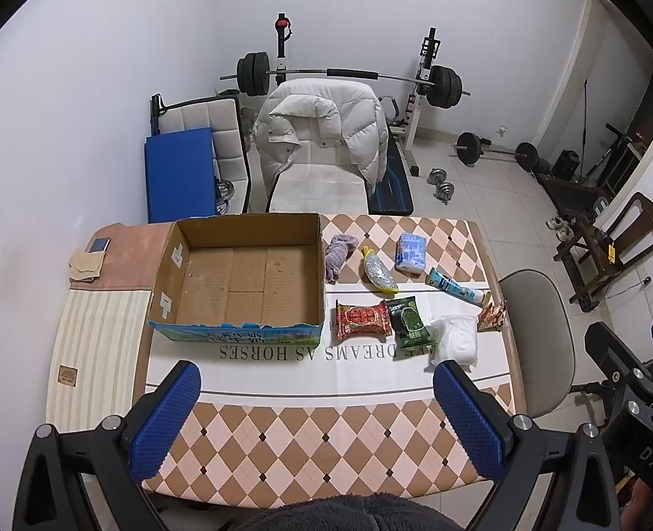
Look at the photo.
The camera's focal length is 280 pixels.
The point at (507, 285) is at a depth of 0.62 m.
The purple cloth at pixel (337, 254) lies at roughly 0.62 m from the camera.
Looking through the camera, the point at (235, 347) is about 0.53 m away.
